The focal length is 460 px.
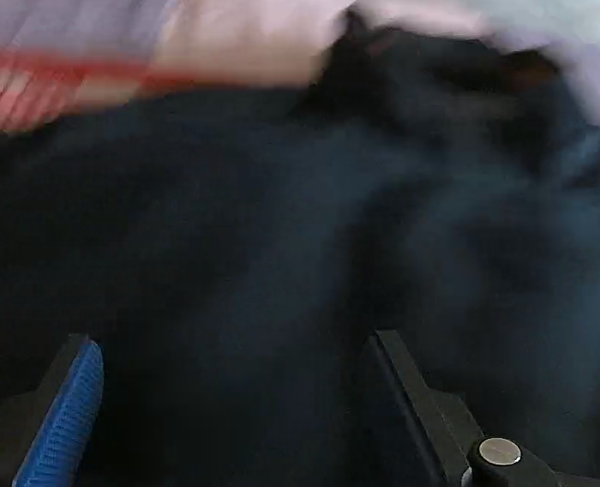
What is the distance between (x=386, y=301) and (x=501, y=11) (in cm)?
39.6

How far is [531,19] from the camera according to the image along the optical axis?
17.31 inches

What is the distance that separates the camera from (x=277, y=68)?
297 mm

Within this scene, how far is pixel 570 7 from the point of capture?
0.487 metres

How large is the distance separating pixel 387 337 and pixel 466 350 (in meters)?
0.076

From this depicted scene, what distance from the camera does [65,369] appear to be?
0.308 ft

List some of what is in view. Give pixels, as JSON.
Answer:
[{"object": "dark navy garment", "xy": [387, 253]}]

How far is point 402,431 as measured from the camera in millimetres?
89

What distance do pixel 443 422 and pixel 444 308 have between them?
0.098 m

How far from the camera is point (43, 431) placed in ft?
0.246

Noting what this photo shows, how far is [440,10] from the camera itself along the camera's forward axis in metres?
0.398

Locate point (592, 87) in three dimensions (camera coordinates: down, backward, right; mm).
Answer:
(-133, -385, 277)

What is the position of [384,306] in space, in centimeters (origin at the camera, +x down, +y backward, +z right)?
(2.3, -17.5, 3.1)

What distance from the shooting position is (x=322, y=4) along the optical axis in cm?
35.7
